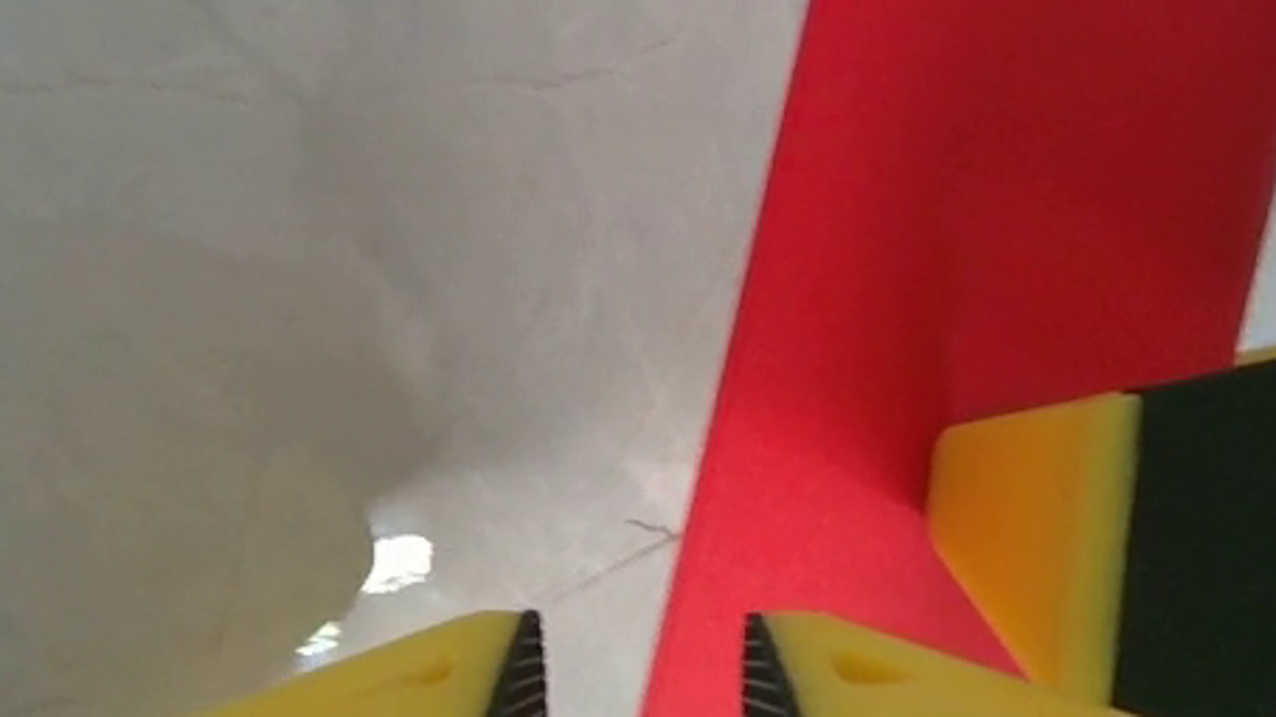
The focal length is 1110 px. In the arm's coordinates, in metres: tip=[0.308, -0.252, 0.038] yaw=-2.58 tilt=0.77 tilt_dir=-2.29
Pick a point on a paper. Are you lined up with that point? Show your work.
Paper: at (1016, 133)
Going straight down, the gripper lands at: (495, 571)
Error right in the picture: about 0.083 m
Error up in the picture: about 0.035 m
Picture right, in the arm's axes = (cos(yaw), sin(yaw)) = (cos(-2.58), sin(-2.58)) = (-0.846, -0.533)
Picture up, in the arm's axes = (-sin(yaw), cos(yaw)) = (0.533, -0.846)
Move = error right * picture right + error up * picture up = 0.083 * (-0.846, -0.533) + 0.035 * (0.533, -0.846) = (-0.052, -0.074) m
Goal = tip + move = (0.308, -0.252) + (-0.052, -0.074) = (0.256, -0.326) m
Length of the move = sqrt((-0.052)^2 + (-0.074)^2) = 0.090 m
Lined up (within 0.02 m)? 0.090 >= 0.02, so no
